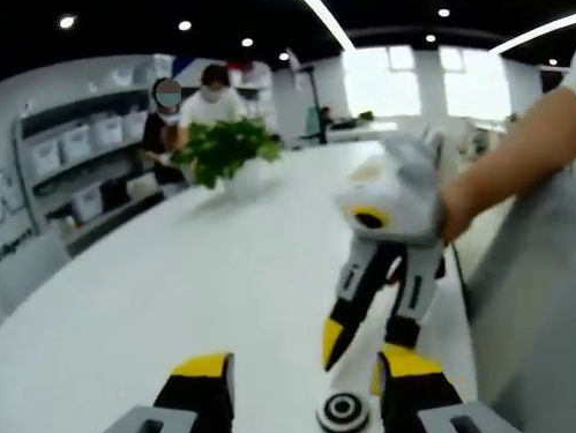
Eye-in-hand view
**Depth reading at the spot at pixel (144, 403) (centimetres)?**
Close to 18.1 cm.

**What's the camera depth reading for the spot at pixel (341, 301) (centimetres)?**
20.8 cm from the camera.

**Which one's further back, the spot at pixel (338, 113) or the spot at pixel (165, 319)?**
Probably the spot at pixel (338, 113).

**The spot at pixel (291, 346) vs the spot at pixel (402, 186): is the first one farther from the camera? (Y/N)**
Y.

**How far does the camera sit from the wheel at pixel (342, 415) (centimetres)?**
Approximately 14.1 cm.

**what depth is the spot at pixel (109, 140) at
Report lengths in centimetres.**
I'd estimate 163.3 cm.

